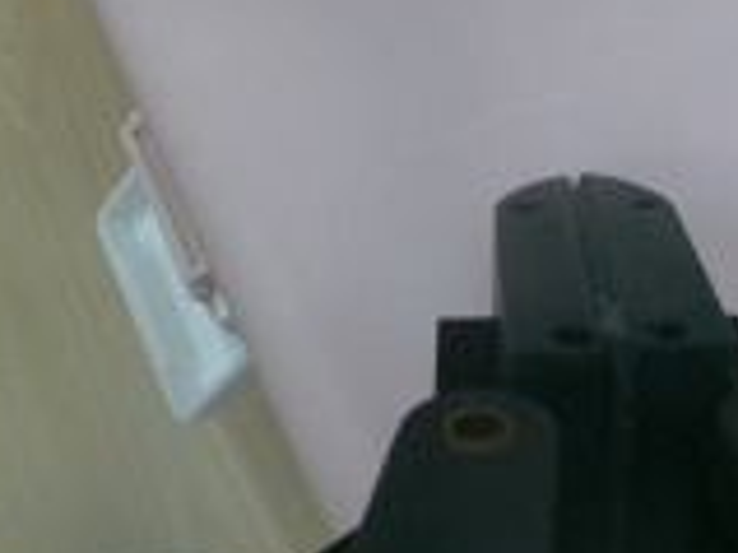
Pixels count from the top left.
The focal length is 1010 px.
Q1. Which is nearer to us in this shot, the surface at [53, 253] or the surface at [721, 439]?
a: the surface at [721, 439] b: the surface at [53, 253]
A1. a

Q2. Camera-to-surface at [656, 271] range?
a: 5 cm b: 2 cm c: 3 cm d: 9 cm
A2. d

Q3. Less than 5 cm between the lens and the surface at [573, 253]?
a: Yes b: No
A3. b

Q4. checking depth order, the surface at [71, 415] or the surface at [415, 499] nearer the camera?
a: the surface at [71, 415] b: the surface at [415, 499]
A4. b

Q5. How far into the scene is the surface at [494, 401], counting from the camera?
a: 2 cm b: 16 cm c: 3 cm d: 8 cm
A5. d

